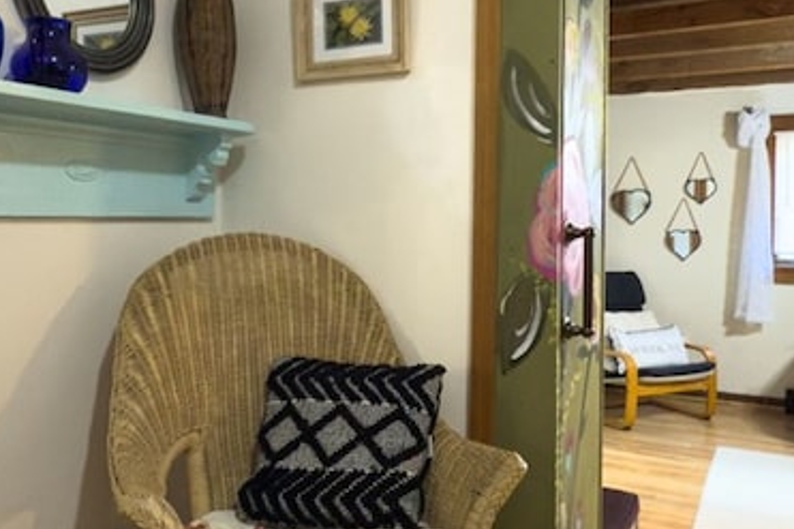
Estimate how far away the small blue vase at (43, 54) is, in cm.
158.8
